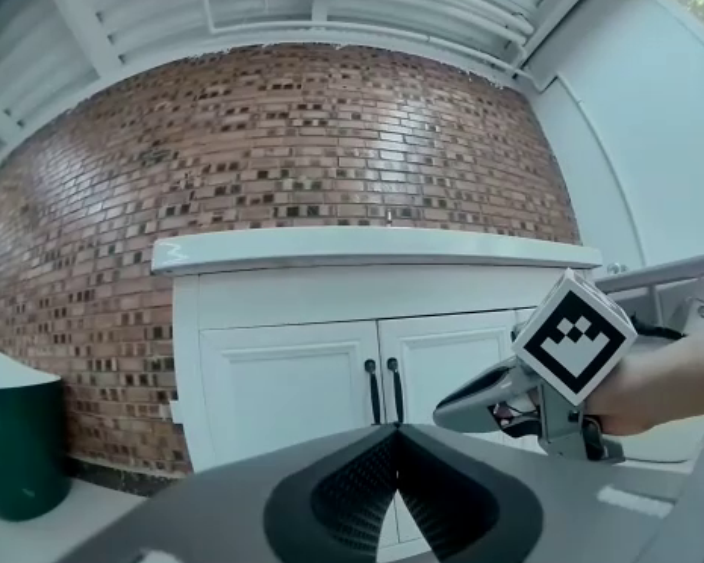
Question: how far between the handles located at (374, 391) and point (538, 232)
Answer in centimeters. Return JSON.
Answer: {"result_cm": 131.4}

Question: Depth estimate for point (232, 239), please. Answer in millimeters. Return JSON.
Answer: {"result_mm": 338}

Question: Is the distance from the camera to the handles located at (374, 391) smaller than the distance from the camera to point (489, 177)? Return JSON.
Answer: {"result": true}

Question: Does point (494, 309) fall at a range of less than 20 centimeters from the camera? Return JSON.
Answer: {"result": false}

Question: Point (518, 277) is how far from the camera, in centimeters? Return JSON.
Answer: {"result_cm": 40.6}

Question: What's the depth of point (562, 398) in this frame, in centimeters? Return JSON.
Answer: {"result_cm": 10.4}

